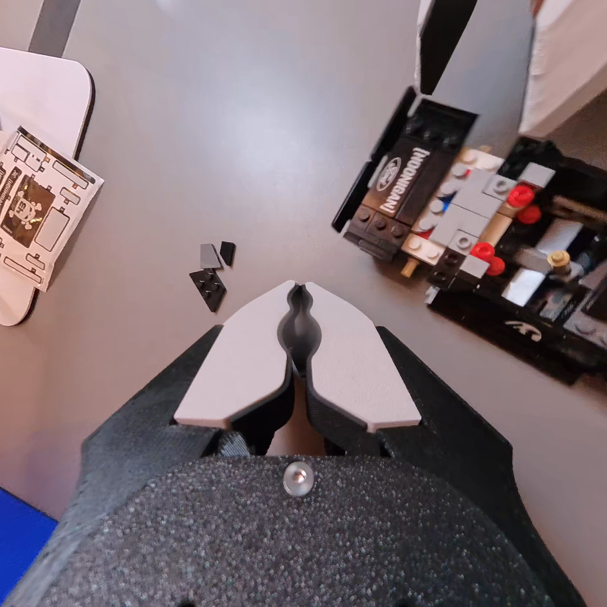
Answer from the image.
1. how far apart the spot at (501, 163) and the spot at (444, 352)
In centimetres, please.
roughly 8.4 centimeters
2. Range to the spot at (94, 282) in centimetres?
It's roughly 19.7 centimeters from the lens.
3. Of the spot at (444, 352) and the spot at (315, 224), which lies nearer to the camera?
The spot at (444, 352) sits closer.
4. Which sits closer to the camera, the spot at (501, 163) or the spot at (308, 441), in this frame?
The spot at (501, 163), I think.
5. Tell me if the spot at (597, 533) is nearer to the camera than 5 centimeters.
no
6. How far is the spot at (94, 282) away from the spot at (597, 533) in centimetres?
Close to 31.9 centimeters.
